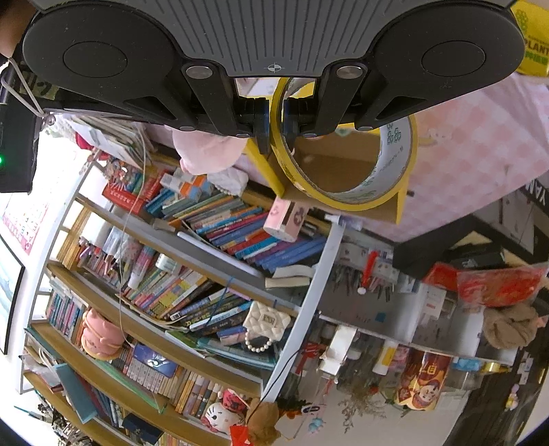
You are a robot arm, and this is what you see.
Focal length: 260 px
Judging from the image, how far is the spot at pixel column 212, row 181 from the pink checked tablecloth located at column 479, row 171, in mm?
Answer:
700
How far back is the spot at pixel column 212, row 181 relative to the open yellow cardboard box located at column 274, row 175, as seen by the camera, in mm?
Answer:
304
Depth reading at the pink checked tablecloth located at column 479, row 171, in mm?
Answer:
330
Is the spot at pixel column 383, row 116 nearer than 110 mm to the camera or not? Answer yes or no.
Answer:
Yes
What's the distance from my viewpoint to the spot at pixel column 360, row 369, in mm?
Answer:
752
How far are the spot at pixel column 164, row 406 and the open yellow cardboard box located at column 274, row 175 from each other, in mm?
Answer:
842
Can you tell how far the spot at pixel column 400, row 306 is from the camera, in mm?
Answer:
891
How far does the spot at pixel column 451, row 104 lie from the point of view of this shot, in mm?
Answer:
264
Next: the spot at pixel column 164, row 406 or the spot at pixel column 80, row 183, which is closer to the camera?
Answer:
spot at pixel column 164, row 406
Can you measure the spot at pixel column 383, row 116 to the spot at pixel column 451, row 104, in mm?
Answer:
293
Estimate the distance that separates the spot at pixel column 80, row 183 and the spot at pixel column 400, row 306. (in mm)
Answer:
1351
